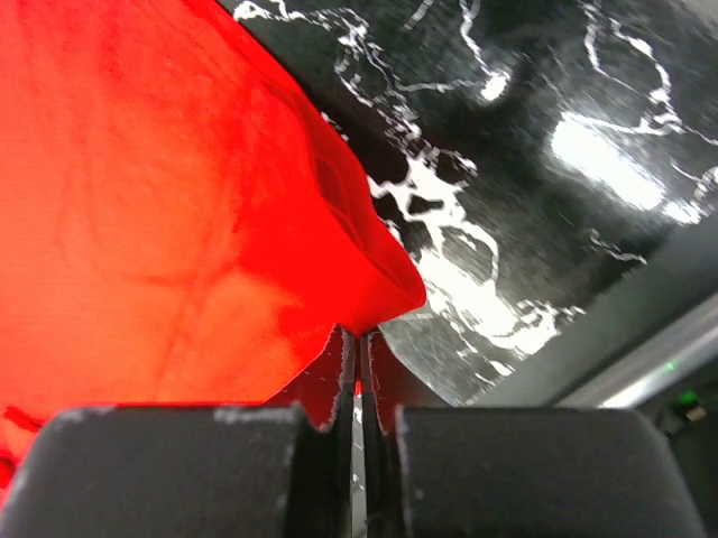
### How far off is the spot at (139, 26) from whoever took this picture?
20.8 cm

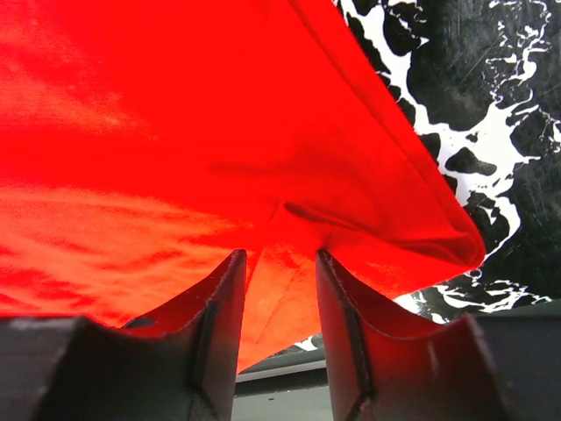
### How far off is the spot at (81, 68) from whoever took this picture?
12.9 cm

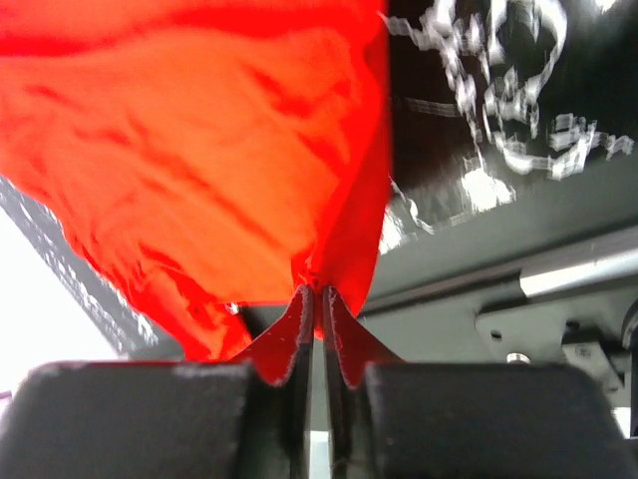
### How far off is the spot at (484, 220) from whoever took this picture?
20.0 cm

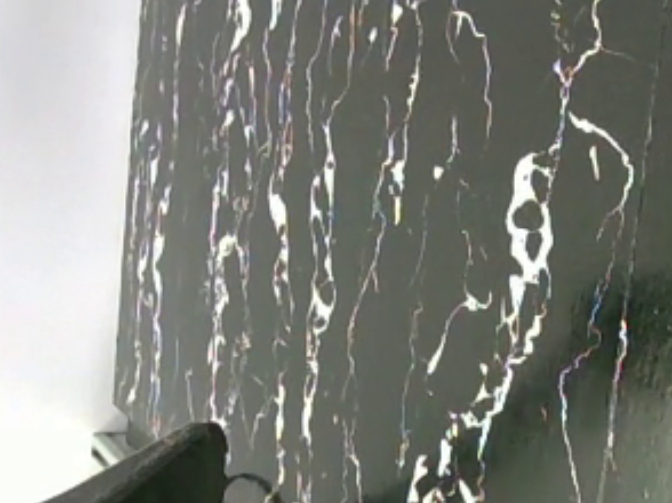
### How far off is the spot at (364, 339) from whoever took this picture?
39.9 cm

